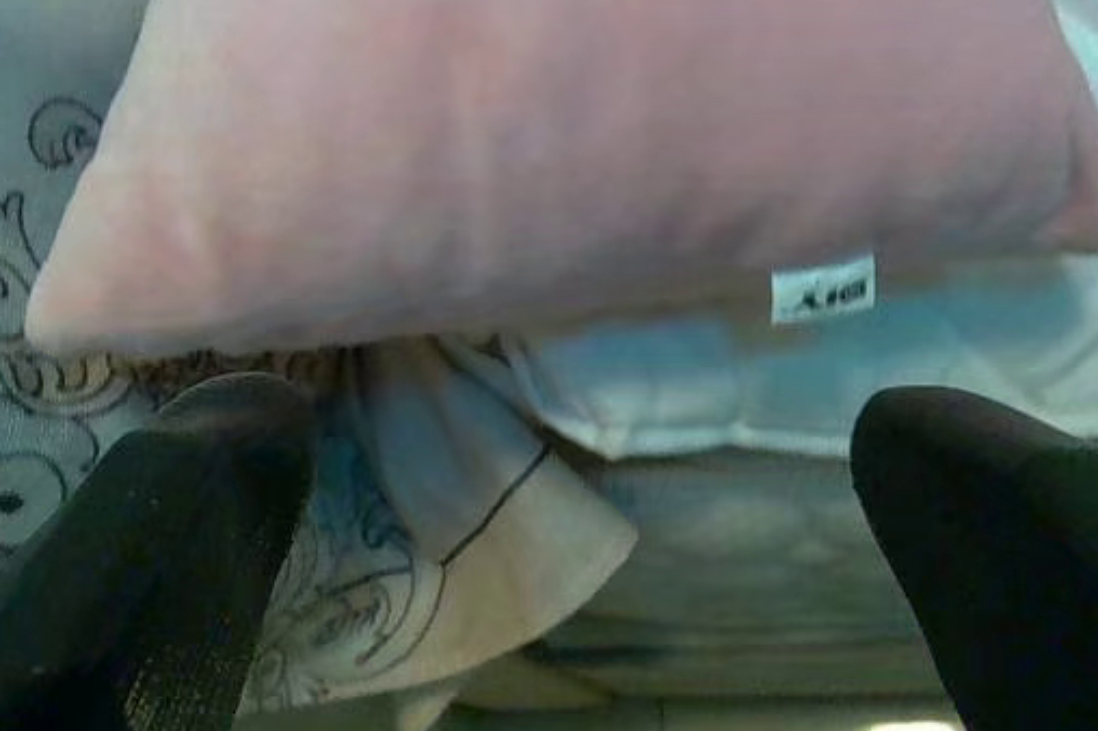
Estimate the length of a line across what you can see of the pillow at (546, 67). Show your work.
Actual size: about 24.4 cm
Endpoints: (122, 86), (1065, 45)
Apparent size = sqrt((1065 - 122)^2 + (86 - 45)^2) = 944 px
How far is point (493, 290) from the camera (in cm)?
23.5
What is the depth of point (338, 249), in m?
0.216
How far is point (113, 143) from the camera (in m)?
0.218
